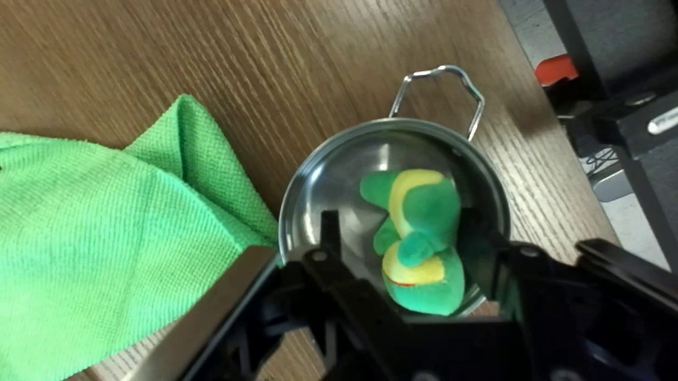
Query: Can you see whether the table at (545, 180) or the plush toy at (431, 211) is farther from the camera?
a. the plush toy
b. the table
Result: b. the table
Query: how much farther is the green cloth at (106, 237) compared to point (463, 236)
a. 3 mm
b. 32 mm
c. 15 mm
d. 7 mm
Result: b. 32 mm
Query: Is the pot at (346, 180) less than 300 mm from the camera?
a. Yes
b. No
Result: a. Yes
Query: point (224, 106) further from lens than point (360, 306)
a. Yes
b. No
Result: a. Yes
Query: Tell me how far into the scene point (176, 119) sits, measured from the camera.
a. 181 mm
b. 121 mm
Result: a. 181 mm
Query: Depth reading at point (535, 78)?
a. 401 mm
b. 185 mm
Result: b. 185 mm
